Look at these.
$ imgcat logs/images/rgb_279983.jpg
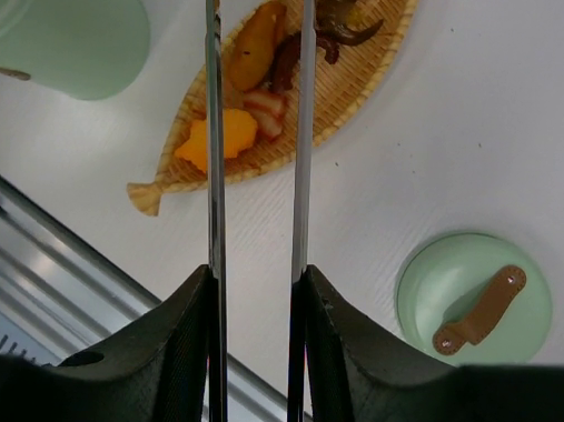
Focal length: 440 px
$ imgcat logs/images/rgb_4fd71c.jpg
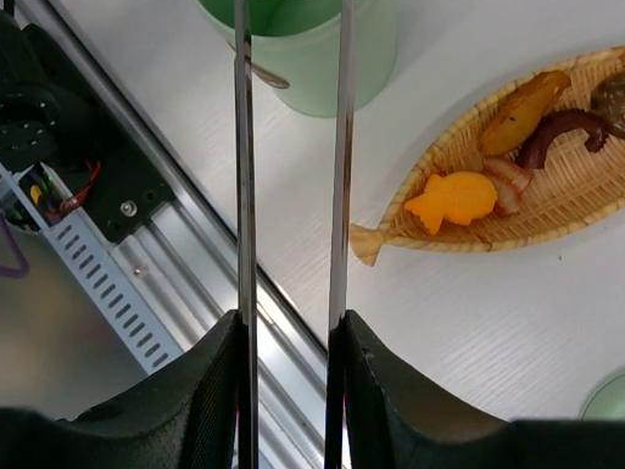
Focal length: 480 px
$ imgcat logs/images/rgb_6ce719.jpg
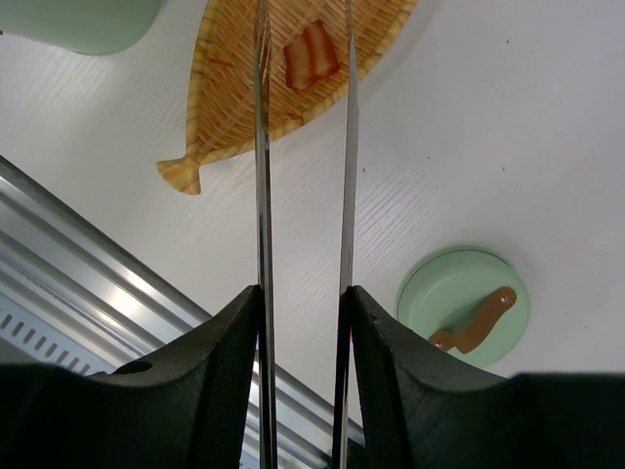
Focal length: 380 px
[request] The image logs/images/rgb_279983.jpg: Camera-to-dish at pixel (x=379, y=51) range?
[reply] 310 mm.
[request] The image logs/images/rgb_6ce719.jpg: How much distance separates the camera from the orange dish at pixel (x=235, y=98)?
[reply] 261 mm.
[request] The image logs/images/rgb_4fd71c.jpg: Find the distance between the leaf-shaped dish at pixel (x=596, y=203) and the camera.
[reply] 320 mm.
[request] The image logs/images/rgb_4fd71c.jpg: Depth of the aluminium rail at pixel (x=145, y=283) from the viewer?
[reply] 403 mm.
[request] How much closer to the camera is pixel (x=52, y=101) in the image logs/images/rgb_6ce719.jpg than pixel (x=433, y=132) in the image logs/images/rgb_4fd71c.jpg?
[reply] 85 mm.
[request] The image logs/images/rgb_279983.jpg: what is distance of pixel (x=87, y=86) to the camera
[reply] 331 mm.
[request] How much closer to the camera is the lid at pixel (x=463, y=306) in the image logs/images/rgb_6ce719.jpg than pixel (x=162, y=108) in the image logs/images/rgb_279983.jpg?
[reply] 55 mm.
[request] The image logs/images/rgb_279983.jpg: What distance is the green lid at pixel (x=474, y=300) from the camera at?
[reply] 313 mm.
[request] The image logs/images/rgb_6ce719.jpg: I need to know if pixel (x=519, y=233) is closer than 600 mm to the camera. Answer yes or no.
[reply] Yes.
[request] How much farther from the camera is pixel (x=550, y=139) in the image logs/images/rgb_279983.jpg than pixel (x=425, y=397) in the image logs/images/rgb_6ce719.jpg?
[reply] 278 mm.
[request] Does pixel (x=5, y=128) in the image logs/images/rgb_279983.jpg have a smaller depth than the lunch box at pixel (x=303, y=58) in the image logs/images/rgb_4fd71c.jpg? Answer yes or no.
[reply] No.
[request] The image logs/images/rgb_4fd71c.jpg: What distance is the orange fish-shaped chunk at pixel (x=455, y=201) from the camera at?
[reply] 323 mm.
